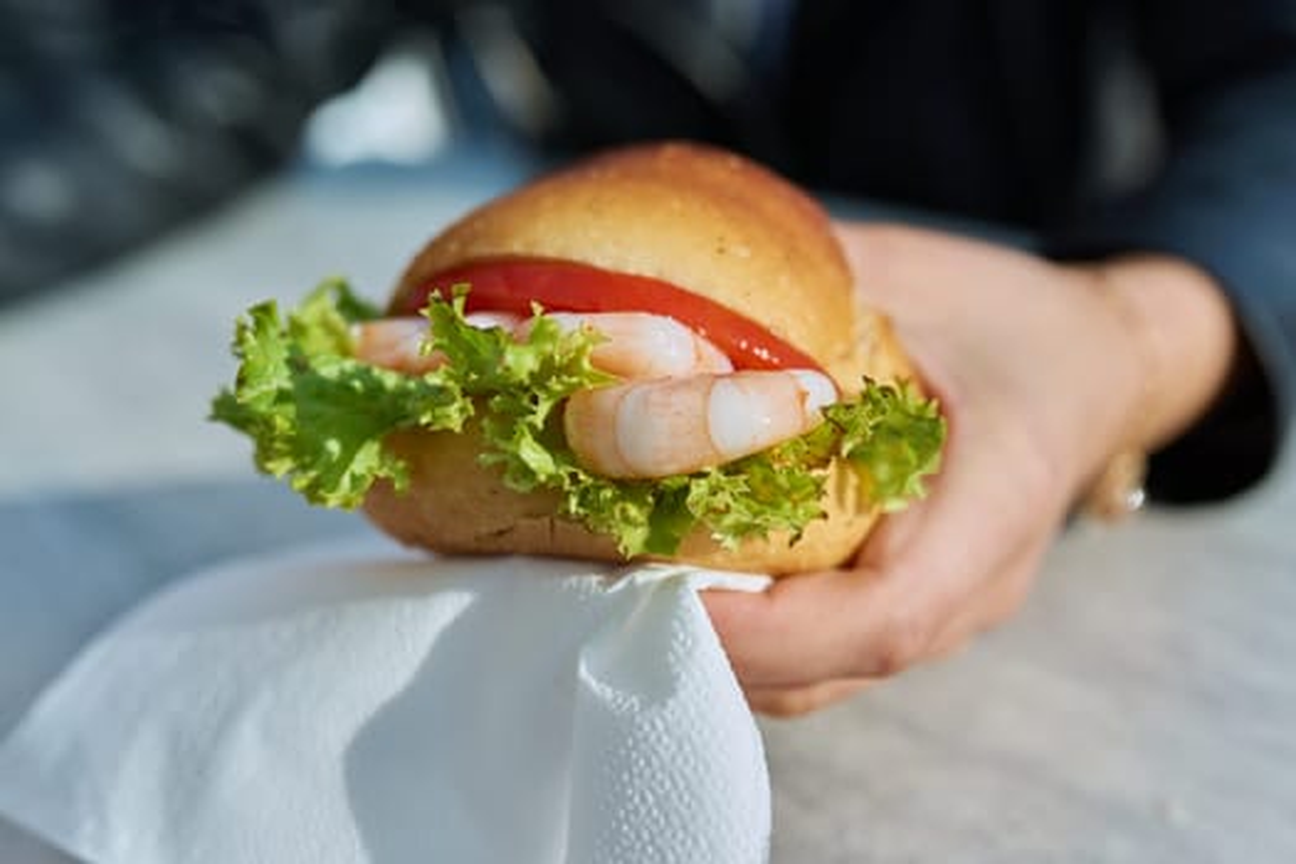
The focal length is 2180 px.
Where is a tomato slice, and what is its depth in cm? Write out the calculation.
Pixel: (606, 294)
Edge pixels: (403, 294), (818, 364)
Apparent size = sqrt((818 - 403)^2 + (364 - 294)^2) = 421 px
True size: about 7.7 cm
Depth = focal length * true size / apparent size = 2180 * 7.7 / 421 = 39.9 cm
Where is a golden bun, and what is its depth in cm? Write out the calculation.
Pixel: (687, 253)
Edge pixels: (381, 524), (820, 208)
Apparent size = sqrt((820 - 381)^2 + (524 - 208)^2) = 541 px
True size: about 10.3 cm
Depth = focal length * true size / apparent size = 2180 * 10.3 / 541 = 41.5 cm
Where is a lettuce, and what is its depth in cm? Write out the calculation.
Pixel: (522, 425)
Edge pixels: (220, 391), (922, 485)
Apparent size = sqrt((922 - 220)^2 + (485 - 391)^2) = 708 px
True size: about 12.6 cm
Depth = focal length * true size / apparent size = 2180 * 12.6 / 708 = 38.8 cm
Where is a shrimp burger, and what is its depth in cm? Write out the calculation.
Pixel: (603, 376)
Edge pixels: (218, 396), (909, 371)
Apparent size = sqrt((909 - 218)^2 + (396 - 371)^2) = 691 px
True size: about 12.6 cm
Depth = focal length * true size / apparent size = 2180 * 12.6 / 691 = 39.8 cm
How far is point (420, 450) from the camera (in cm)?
40.5
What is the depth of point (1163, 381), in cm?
52.4
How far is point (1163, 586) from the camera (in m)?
0.525
